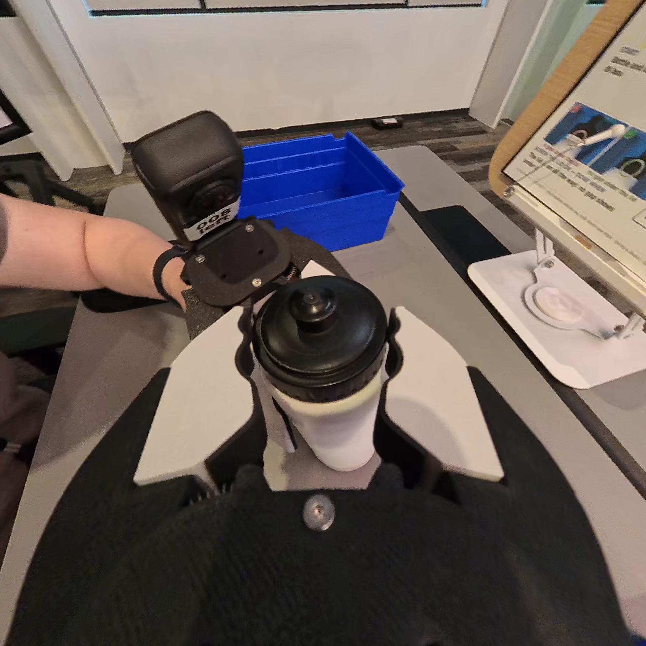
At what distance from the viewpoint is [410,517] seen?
0.163 ft

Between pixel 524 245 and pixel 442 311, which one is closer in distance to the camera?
pixel 442 311

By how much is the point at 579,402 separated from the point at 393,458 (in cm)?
37.9

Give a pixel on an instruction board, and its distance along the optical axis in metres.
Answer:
(594, 146), 0.267 metres

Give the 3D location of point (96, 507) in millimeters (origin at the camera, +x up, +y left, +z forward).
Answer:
(-37, 45, 54)

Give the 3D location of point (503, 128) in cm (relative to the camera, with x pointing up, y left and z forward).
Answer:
(194.3, -179.9, 270.1)

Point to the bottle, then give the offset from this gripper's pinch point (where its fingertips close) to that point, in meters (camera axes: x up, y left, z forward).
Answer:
(332, 430), offset (-0.066, -0.007, 0.006)

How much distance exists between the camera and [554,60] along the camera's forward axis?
2.373 meters

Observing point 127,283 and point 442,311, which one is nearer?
point 127,283

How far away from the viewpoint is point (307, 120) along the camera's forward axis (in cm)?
251.5

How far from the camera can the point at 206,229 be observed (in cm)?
17.8

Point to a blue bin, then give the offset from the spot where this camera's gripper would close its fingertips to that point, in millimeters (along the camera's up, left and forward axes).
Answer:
[314,195], offset (260, 16, 423)

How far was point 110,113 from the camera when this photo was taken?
6.876ft

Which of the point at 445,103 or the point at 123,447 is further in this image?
the point at 445,103

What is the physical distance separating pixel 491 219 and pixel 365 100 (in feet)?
8.991

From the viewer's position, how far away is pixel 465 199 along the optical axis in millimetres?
566

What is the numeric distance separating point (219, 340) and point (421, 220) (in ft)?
1.719

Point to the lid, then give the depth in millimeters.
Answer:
[320,346], 119 millimeters

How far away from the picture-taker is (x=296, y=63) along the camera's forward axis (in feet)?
7.194

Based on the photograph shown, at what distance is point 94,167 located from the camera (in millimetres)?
2141

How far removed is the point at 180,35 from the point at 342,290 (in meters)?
2.853
